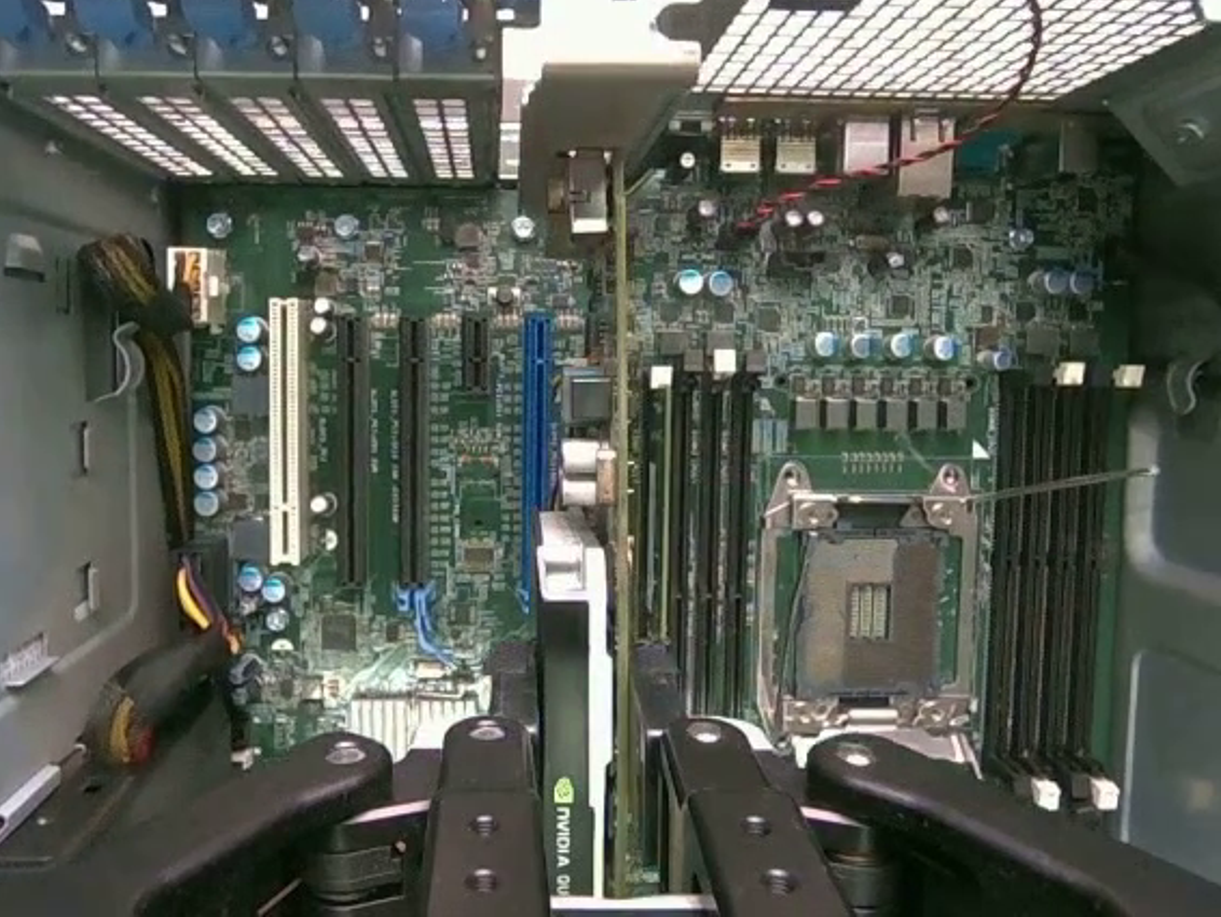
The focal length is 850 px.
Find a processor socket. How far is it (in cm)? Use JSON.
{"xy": [866, 607], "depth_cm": 29.3}
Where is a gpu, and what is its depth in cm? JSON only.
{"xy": [574, 626], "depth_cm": 13.2}
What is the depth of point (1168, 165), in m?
0.239
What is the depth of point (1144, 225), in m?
0.286
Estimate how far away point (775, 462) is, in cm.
29.0
